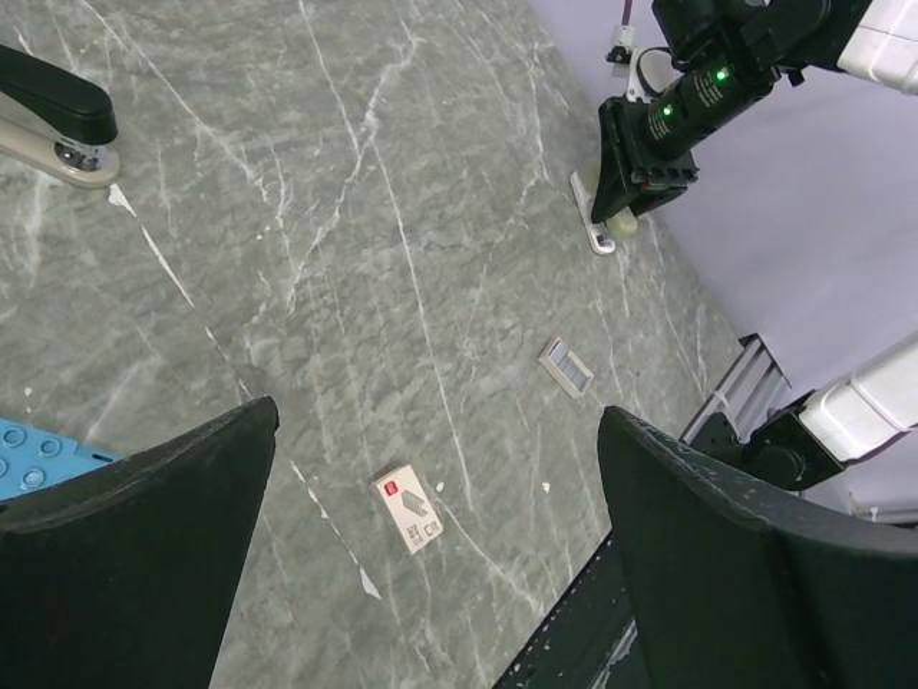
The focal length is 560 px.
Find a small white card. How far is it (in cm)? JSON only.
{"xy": [419, 524], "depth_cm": 38.5}
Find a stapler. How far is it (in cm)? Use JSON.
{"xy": [65, 144], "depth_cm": 34.1}
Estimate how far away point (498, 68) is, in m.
0.651
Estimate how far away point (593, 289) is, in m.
0.610
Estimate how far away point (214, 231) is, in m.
0.390
